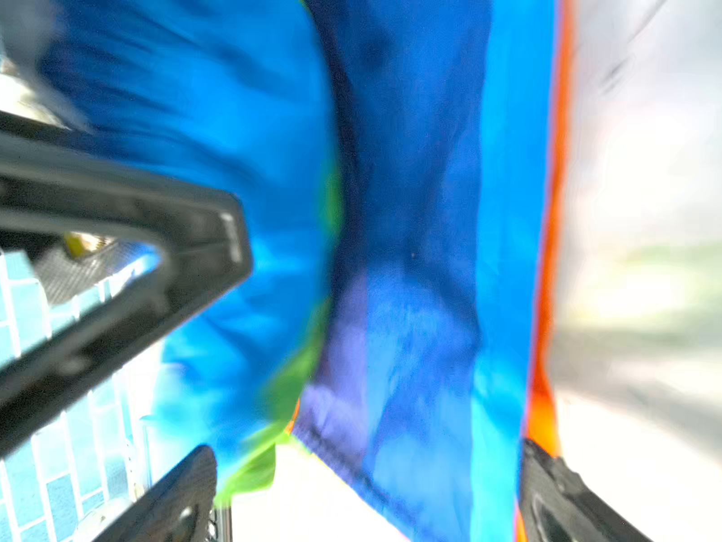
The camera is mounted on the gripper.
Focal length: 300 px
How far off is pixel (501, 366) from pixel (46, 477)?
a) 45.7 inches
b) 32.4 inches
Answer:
b
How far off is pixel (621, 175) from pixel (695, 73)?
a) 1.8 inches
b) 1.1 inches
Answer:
b
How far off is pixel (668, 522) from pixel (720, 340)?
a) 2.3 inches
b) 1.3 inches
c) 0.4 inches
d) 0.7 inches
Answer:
a
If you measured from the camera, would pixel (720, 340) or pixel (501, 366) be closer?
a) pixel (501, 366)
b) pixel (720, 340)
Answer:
b
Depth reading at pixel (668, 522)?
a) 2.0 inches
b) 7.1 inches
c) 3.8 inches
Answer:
c
